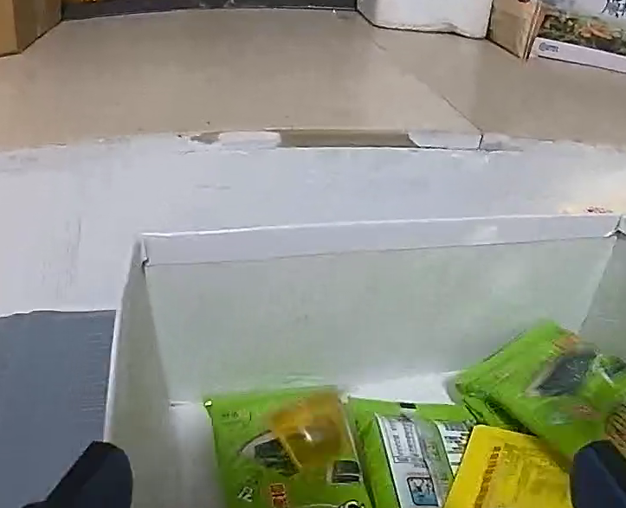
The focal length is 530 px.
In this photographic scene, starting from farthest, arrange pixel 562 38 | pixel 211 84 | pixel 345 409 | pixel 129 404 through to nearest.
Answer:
pixel 562 38 > pixel 211 84 > pixel 345 409 > pixel 129 404

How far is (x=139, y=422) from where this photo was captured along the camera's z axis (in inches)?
7.56

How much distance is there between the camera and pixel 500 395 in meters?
0.278

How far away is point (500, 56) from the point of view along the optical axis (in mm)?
603

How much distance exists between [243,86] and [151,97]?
0.074m

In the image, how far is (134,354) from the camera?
0.676 ft

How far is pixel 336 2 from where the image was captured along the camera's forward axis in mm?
793

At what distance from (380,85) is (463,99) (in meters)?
0.071

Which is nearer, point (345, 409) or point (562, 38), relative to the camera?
point (345, 409)

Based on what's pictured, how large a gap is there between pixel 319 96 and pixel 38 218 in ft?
0.732

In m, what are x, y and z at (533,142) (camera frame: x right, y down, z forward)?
(0.161, -0.084, 0.363)

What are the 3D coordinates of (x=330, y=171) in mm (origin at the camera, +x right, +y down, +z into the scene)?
(11, -53, 344)

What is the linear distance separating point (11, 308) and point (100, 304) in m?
0.072

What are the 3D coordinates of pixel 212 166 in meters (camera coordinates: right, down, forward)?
(-0.063, -0.055, 0.328)

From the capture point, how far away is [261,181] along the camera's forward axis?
34.0 centimetres

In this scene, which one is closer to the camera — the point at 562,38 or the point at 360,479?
the point at 360,479

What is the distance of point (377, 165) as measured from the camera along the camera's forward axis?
0.348 m

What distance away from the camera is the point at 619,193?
0.397m

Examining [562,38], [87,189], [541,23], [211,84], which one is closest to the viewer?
[87,189]

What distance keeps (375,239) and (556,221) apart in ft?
0.358

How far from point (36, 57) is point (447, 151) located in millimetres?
455

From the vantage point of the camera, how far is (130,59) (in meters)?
0.481

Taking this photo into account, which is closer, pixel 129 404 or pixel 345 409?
pixel 129 404
